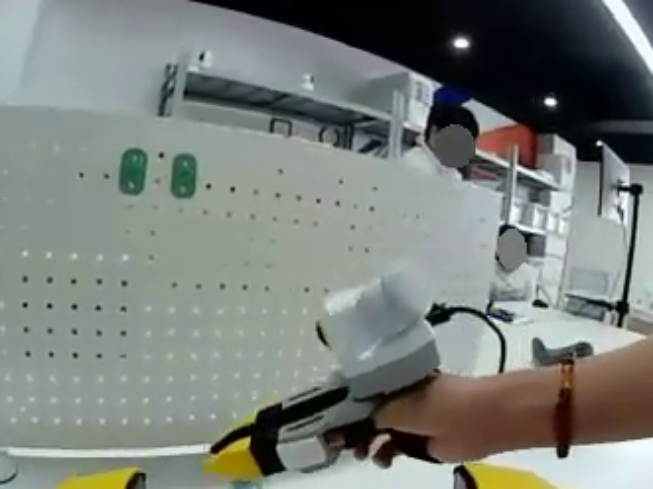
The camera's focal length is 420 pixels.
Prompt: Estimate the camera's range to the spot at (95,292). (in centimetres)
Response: 36.2 centimetres

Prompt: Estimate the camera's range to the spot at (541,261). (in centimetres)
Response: 420.8 centimetres

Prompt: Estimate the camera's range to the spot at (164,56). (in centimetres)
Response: 255.3 centimetres

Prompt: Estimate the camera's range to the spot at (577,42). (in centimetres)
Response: 296.9 centimetres

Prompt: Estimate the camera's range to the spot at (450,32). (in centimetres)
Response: 327.6 centimetres

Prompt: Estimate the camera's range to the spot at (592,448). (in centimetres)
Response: 51.4 centimetres

